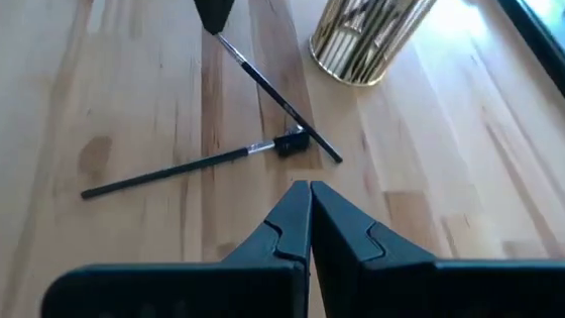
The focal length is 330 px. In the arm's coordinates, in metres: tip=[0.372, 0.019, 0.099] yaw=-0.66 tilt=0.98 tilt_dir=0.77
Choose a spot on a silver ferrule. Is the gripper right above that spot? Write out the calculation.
Silver ferrule: pixel (234, 54)
Going straight down, the gripper lands at: (263, 267)
Gap right in the picture ≈ -0.031 m
Gap up in the picture ≈ 0.167 m
Picture right, in the arm's axes = (cos(yaw), sin(yaw)) = (cos(-0.66), sin(-0.66)) = (0.790, -0.613)
Picture up, in the arm's axes = (-sin(yaw), cos(yaw)) = (0.613, 0.790)
Move = gap right × picture right + gap up × picture up = -0.031 × (0.790, -0.613) + 0.167 × (0.613, 0.790) = (0.078, 0.151) m
Goal = tip + move = (0.372, 0.019) + (0.078, 0.151) = (0.450, 0.170) m
Length of the move = √(0.078² + 0.151²) = 0.170 m
Lined up (within 0.02 m)? 0.170 ≥ 0.02, so no
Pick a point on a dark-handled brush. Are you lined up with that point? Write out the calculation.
Dark-handled brush: pixel (289, 144)
Going straight down, the gripper lands at: (263, 267)
Gap right in the picture ≈ 0.016 m
Gap up in the picture ≈ 0.087 m
Picture right, in the arm's axes = (cos(yaw), sin(yaw)) = (cos(-0.66), sin(-0.66)) = (0.790, -0.613)
Picture up, in the arm's axes = (-sin(yaw), cos(yaw)) = (0.613, 0.790)
Move = gap right × picture right + gap up × picture up = 0.016 × (0.790, -0.613) + 0.087 × (0.613, 0.790) = (0.066, 0.059) m
Goal = tip + move = (0.372, 0.019) + (0.066, 0.059) = (0.438, 0.078) m
Length of the move = √(0.066² + 0.059²) = 0.089 m
Lined up (within 0.02 m)? 0.089 ≥ 0.02, so no
